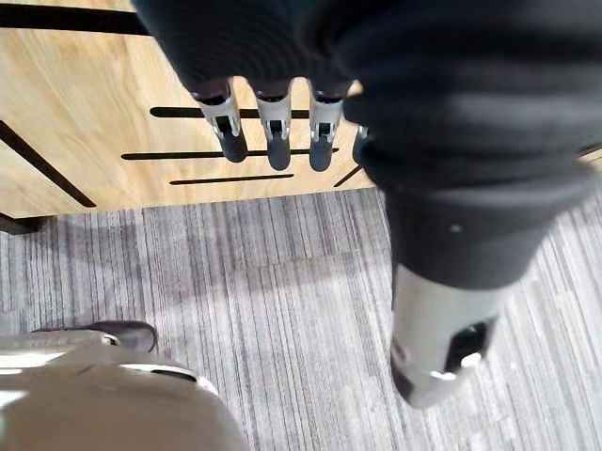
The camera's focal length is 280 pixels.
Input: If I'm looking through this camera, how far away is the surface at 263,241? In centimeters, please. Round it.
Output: 65 cm
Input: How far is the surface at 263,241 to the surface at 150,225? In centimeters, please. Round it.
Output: 24 cm
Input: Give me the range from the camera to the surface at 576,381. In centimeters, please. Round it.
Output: 80 cm
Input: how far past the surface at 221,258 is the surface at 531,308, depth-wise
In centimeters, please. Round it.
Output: 19 cm
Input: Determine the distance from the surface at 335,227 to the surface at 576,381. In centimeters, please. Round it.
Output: 84 cm
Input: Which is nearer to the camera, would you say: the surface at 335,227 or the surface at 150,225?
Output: the surface at 150,225
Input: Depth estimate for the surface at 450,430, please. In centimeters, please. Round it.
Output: 66 cm
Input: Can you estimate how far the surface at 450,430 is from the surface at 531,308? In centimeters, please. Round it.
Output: 42 cm
